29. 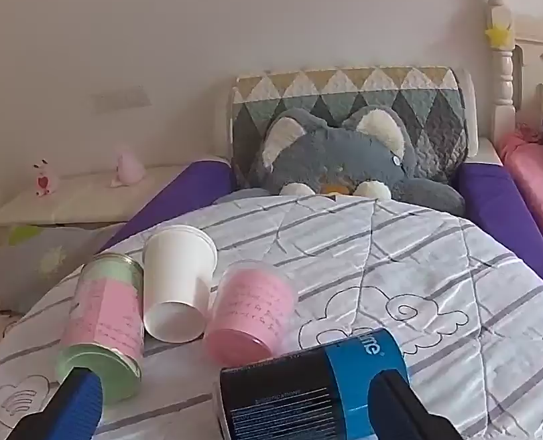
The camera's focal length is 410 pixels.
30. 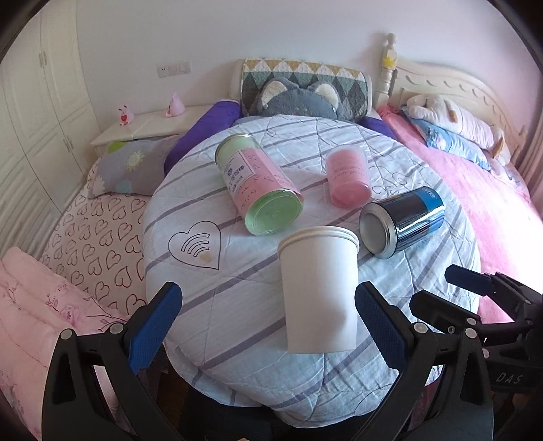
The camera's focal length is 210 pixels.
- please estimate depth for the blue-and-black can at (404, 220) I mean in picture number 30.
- 18.1 centimetres.
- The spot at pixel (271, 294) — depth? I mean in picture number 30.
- 19.0 centimetres.
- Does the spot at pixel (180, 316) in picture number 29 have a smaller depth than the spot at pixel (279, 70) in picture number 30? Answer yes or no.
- Yes.
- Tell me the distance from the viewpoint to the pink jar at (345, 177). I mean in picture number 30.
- 23.6 centimetres.
